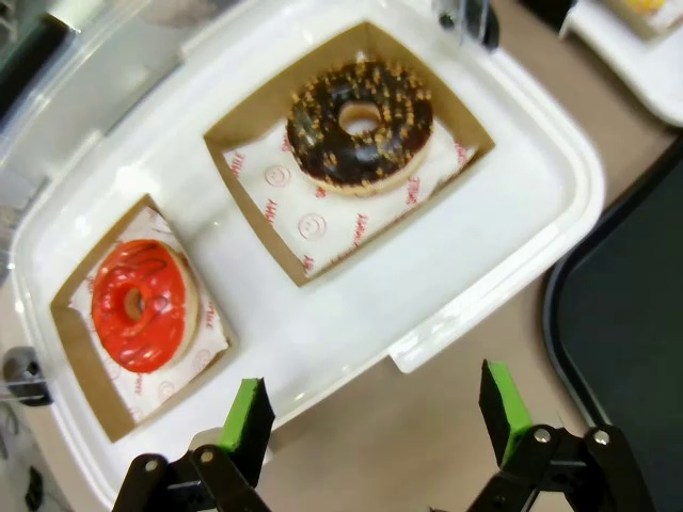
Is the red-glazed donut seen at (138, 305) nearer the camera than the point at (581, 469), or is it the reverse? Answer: The point at (581, 469) is nearer.
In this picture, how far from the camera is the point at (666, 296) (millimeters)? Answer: Roughly 201 millimeters from the viewpoint.
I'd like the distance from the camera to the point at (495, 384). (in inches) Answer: 4.8 inches, roughly.
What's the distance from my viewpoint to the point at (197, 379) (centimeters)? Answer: Roughly 24.4 centimeters.
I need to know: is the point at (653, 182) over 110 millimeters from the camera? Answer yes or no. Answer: yes
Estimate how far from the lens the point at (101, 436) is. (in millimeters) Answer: Approximately 265 millimeters.
